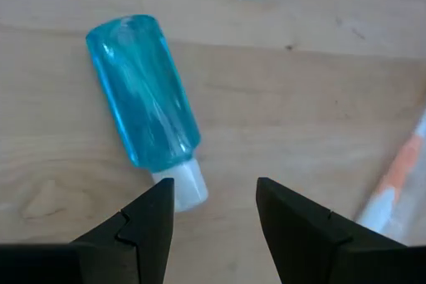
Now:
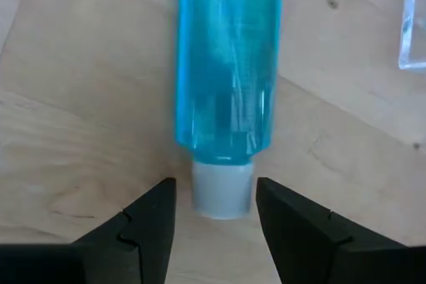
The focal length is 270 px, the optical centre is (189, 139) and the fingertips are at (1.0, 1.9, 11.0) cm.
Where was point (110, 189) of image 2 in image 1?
[69, 182]
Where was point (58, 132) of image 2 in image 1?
[6, 154]
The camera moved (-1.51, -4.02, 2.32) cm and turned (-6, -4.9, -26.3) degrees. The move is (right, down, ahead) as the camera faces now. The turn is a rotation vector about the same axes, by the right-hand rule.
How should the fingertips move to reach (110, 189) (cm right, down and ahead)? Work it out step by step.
In image 1: (69, 182)
Lens distortion: small
Without the rotation = (69, 182) rotated by (6, 4.9, 26.3) degrees = (95, 103)
Parallax in y = 103 − 189 = -86 px
Pixels from centre = 103 − 139 = -36 px
Depth = (focal length × move down − pixels from centre × move ahead) ÷ parallax = (270 × (-4.02) − (-36) × 2.32) ÷ (-86) = (-1085.4 − (-83.52)) ÷ (-86) = -1001.88 ÷ (-86) = 11.6 cm
Right of the camera = (x − centre x) × depth ÷ focal length = (110 − 189) × 11.6 ÷ 270 = -3.4 cm
Down from the camera = (y − centre y) × depth ÷ focal length = (189 − 139) × 11.6 ÷ 270 = 2.1 cm
From the fingertips = (right, down, depth) − fingertips = (-3.4, 2.1, 11.6) − (1.0, 1.9, 11.0) = (-4.4, 0.2, 0.6) cm
Would closing now pinch that exact spot? maybe
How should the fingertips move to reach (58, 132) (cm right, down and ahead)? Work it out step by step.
In image 1: (6, 154)
Lens distortion: small
Without the rotation = (6, 154) rotated by (6, 4.9, 26.3) degrees = (53, 52)
Parallax in y = 52 − 132 = -80 px
Pixels from centre = 52 − 139 = -87 px
Depth = (focal length × move down − pixels from centre × move ahead) ÷ parallax = (270 × (-4.02) − (-87) × 2.32) ÷ (-80) = (-1085.4 − (-201.84)) ÷ (-80) = -883.56 ÷ (-80) = 11.0 cm
Right of the camera = (x − centre x) × depth ÷ focal length = (58 − 189) × 11.0 ÷ 270 = -5.3 cm
Down from the camera = (y − centre y) × depth ÷ focal length = (132 − 139) × 11.0 ÷ 270 = -0.3 cm
From the fingertips = (right, down, depth) − fingertips = (-5.3, -0.3, 11.0) − (1.0, 1.9, 11.0) = (-6.3, -2.2, 0.0) cm
Would closing now pinch that exact spot? no
